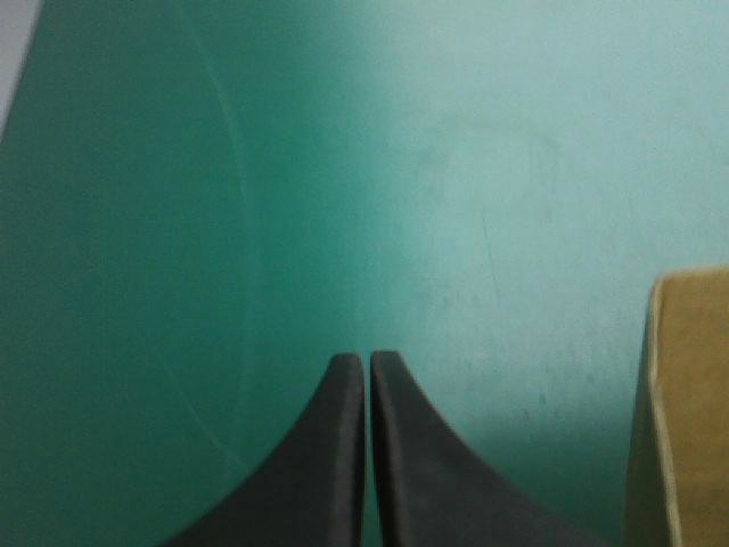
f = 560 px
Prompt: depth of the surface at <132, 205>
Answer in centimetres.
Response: 39.2 cm

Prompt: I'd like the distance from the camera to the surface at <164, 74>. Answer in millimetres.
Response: 433 mm

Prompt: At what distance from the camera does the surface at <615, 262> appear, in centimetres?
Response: 34.6 cm

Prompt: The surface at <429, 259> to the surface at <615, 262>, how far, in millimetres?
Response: 112 mm

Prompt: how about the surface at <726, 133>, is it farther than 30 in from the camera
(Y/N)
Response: N

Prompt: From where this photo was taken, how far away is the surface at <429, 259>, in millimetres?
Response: 356 mm

